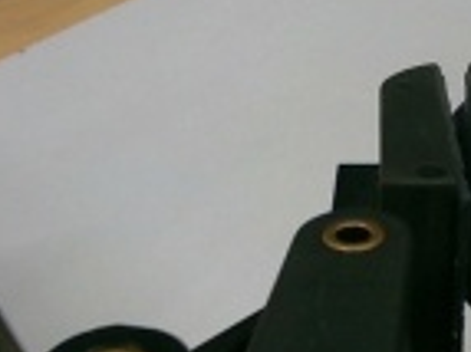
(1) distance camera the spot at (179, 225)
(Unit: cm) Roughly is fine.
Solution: ~34 centimetres.
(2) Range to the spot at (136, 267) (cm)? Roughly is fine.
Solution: ~32 centimetres.
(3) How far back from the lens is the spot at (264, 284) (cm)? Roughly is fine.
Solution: ~31 centimetres.
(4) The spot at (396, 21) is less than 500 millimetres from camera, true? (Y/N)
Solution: Y.
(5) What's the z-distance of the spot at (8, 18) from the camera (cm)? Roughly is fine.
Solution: ~50 centimetres.
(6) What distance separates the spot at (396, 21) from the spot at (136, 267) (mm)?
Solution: ~213 millimetres.
